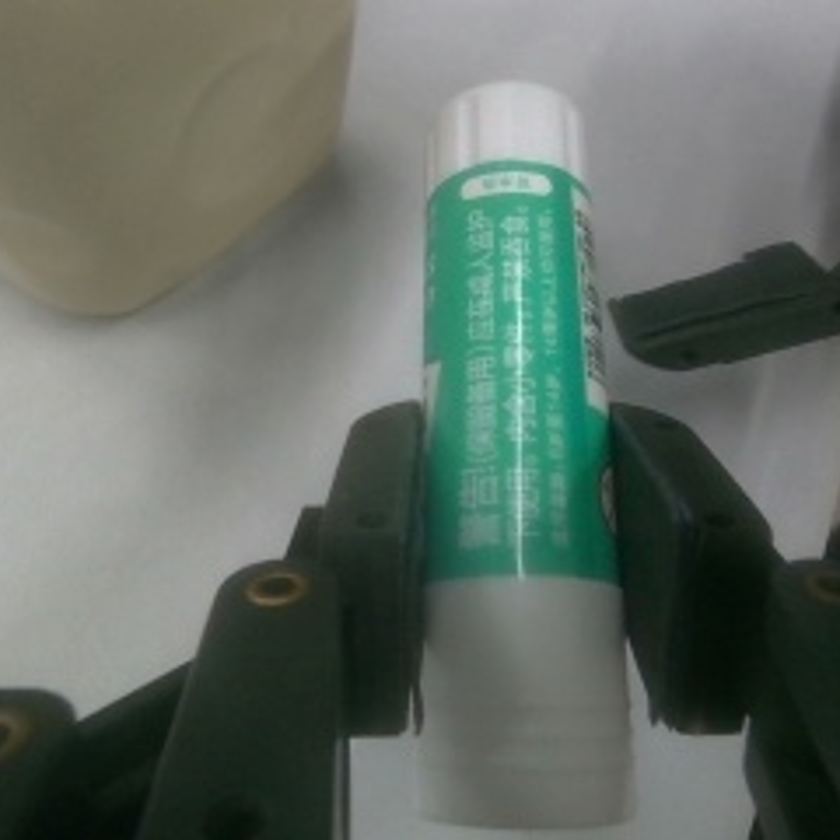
How wide must the gripper open to fit around the green label?
=> 0.020 m
Camera-to-glue stick range?
=> 0.077 m
